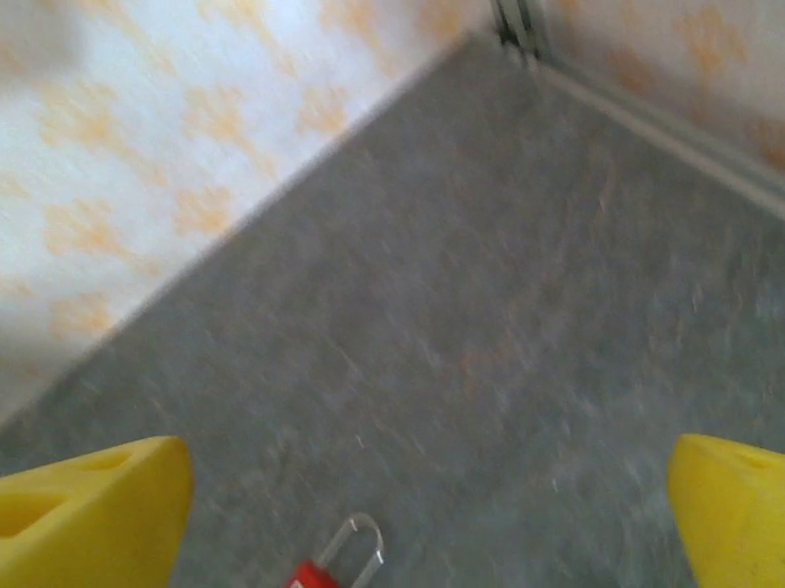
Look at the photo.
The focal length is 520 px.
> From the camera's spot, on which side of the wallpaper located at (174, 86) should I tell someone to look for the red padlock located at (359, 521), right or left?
right
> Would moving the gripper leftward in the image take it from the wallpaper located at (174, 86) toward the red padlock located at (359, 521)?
no
